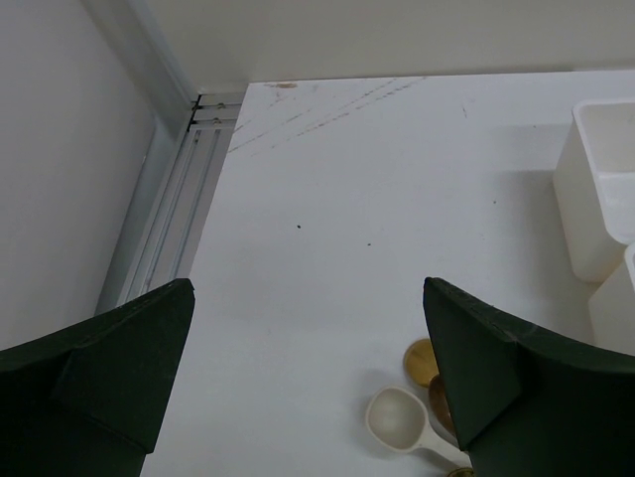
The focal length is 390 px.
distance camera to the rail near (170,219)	488 mm
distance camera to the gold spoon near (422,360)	341 mm
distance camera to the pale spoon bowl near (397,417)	321 mm
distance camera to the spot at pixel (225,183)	477 mm
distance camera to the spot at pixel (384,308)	371 mm
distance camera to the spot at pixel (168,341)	127 mm
